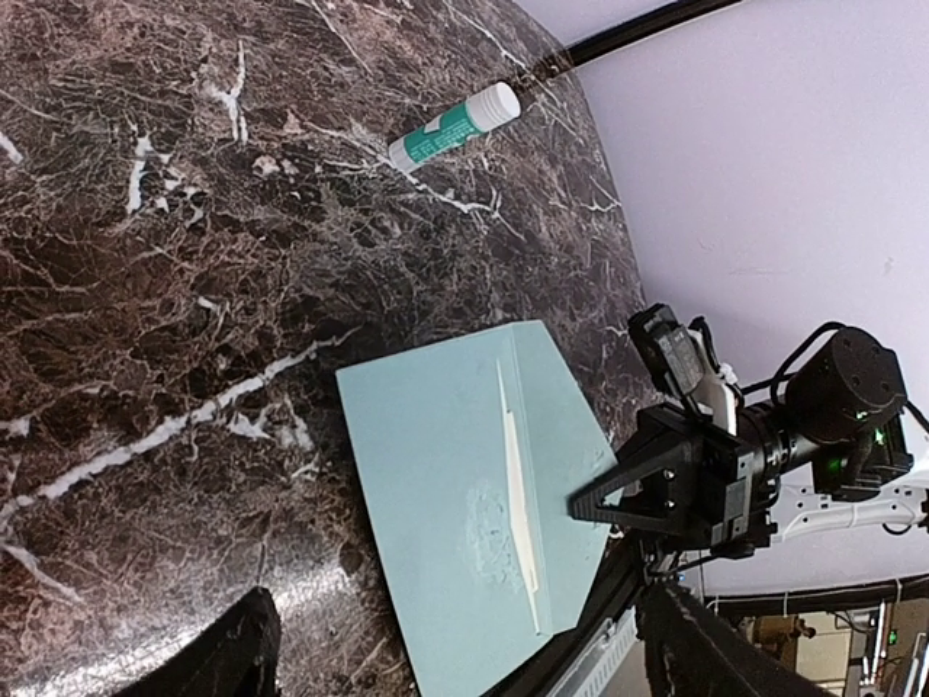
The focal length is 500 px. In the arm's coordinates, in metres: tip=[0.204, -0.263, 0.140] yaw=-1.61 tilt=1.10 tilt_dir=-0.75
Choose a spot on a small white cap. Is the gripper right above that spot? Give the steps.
Small white cap: at (495, 108)
Where the gripper would land: (203, 555)
Error right in the picture ≈ 0.091 m
Error up in the picture ≈ 0.235 m
Picture right, in the arm's axes = (cos(yaw), sin(yaw)) = (cos(-1.61), sin(-1.61)) = (-0.039, -0.999)
Picture up, in the arm's axes = (-sin(yaw), cos(yaw)) = (0.999, -0.039)
Move = error right × picture right + error up × picture up = 0.091 × (-0.039, -0.999) + 0.235 × (0.999, -0.039) = (0.231, -0.100) m
Target = tip + move = (0.204, -0.263) + (0.231, -0.100) = (0.435, -0.363) m
Distance to move = √(0.231² + (-0.100)²) = 0.252 m
Lined up (within 0.02 m)? 0.252 ≥ 0.02, so no
